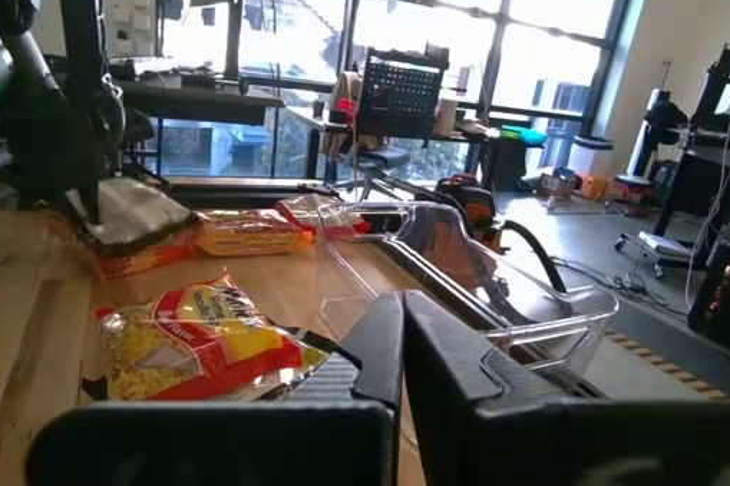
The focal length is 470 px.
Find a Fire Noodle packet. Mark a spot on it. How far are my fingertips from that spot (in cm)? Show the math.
Where the fingertips would meet: at (407, 308), depth ≈ 10.9 cm
Fire Noodle packet: at (240, 232), depth ≈ 57.2 cm
Forward = object depth - fingertip depth = 57.2 - 10.9 = 46.3 cm
Right of the fingertips ≈ -16.2 cm
Down from the fingertips ≈ -1.4 cm
Total distance = sqrt(forward^2 + right^2 + down^2) = sqrt(46.3^2 + (-16.2)^2 + (-1.4)^2) = 49.1 cm
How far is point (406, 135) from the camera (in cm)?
273.7
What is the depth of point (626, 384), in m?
2.00
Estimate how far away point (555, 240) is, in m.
3.84
